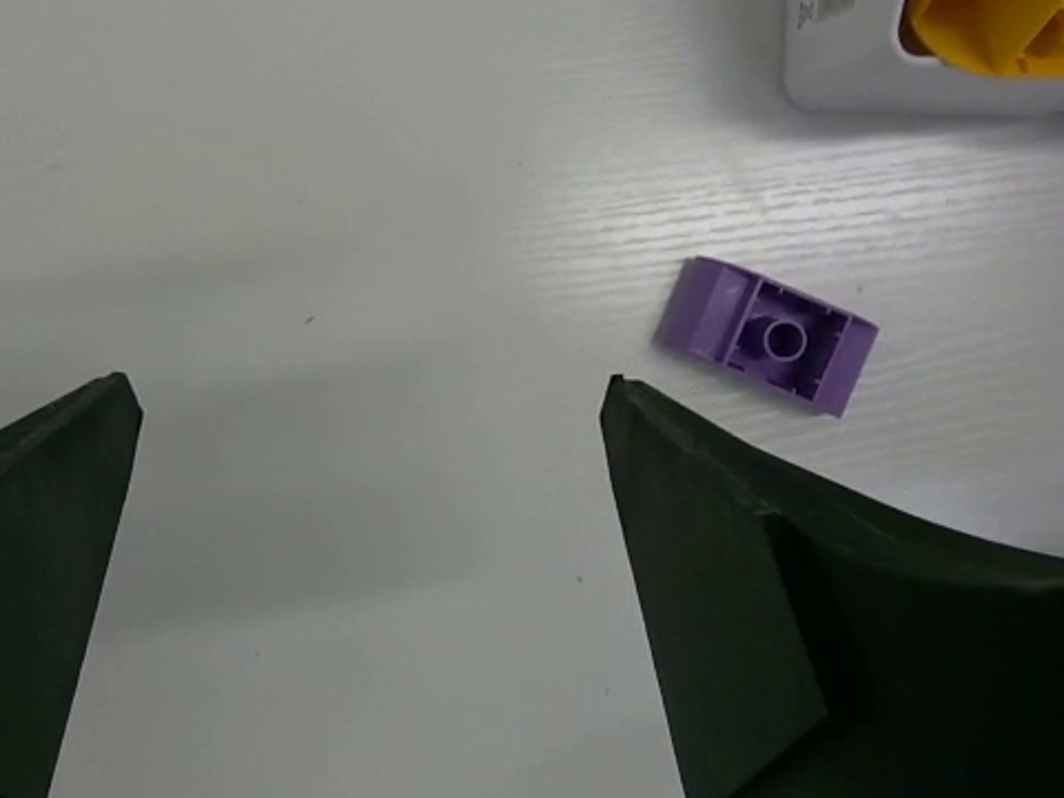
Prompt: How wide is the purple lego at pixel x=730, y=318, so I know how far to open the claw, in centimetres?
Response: Around 3.1cm

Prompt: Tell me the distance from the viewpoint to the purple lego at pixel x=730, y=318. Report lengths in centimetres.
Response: Around 27.3cm

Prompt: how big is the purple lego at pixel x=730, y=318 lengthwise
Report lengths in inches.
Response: Around 2.4in

